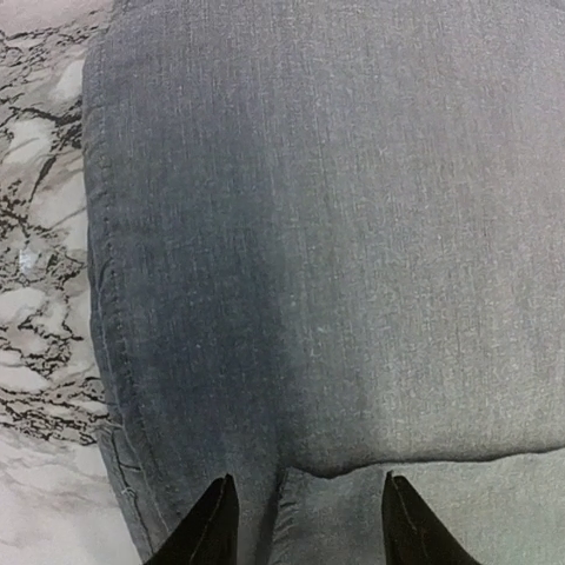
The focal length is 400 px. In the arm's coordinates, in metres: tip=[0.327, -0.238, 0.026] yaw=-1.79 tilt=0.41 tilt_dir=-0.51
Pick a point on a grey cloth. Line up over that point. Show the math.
Grey cloth: pixel (384, 220)
Where the gripper would land: (303, 469)
Error right in the image ≈ 0.025 m
Error up in the image ≈ 0.071 m
Image right, in the arm's axes = (cos(yaw), sin(yaw)) = (cos(-1.79), sin(-1.79)) = (-0.217, -0.976)
Image up, in the arm's axes = (-sin(yaw), cos(yaw)) = (0.976, -0.217)
Move = error right × image right + error up × image up = 0.025 × (-0.217, -0.976) + 0.071 × (0.976, -0.217) = (0.064, -0.040) m
New position = tip + move = (0.327, -0.238) + (0.064, -0.040) = (0.391, -0.278) m
Length of the move = √(0.064² + (-0.040)²) = 0.075 m
Lined up before moving (within 0.02 m)? 0.075 ≥ 0.02, so no
